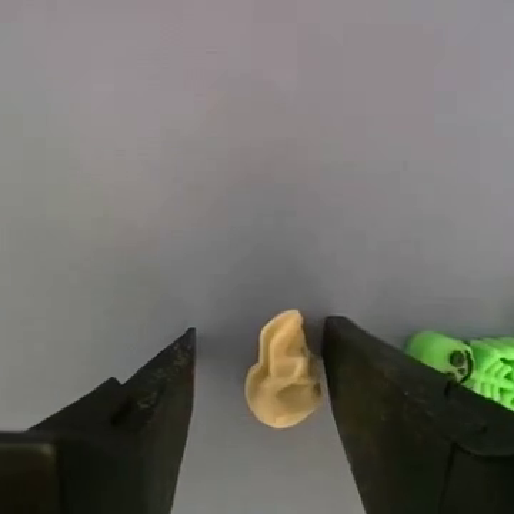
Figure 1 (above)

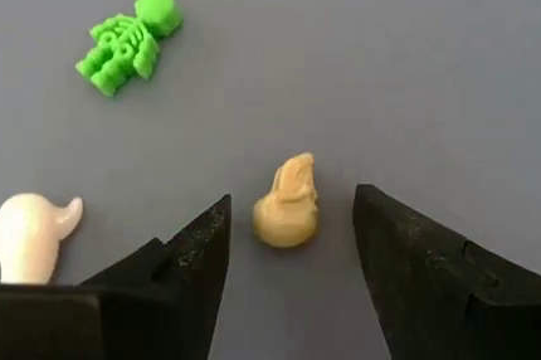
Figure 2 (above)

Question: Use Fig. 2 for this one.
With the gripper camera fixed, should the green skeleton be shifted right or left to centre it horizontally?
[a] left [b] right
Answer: [b] right

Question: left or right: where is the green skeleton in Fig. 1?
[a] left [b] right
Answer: [b] right

